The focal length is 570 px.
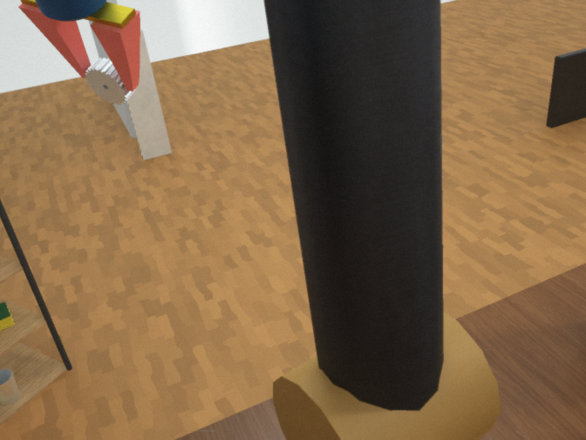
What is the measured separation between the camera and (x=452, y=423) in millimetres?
307

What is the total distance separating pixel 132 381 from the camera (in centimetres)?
161.3

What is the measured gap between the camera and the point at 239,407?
149.1 centimetres

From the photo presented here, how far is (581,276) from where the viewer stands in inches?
23.59

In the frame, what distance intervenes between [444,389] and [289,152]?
15.9 centimetres

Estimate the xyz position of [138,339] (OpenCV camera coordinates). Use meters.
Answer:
(-0.472, 0.363, 1.764)

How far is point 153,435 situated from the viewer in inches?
56.98

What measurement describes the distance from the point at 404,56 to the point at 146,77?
8.872 ft

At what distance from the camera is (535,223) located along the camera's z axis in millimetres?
2062

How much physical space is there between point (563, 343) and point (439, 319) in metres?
0.296

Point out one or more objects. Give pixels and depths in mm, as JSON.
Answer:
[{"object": "gear", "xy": [106, 82], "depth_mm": 582}]

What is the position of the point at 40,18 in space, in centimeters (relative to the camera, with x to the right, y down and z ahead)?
(-23.1, -18.4, 53.3)

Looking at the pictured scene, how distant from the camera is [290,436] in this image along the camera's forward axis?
35.1 cm

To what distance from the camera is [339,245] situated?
0.250 meters
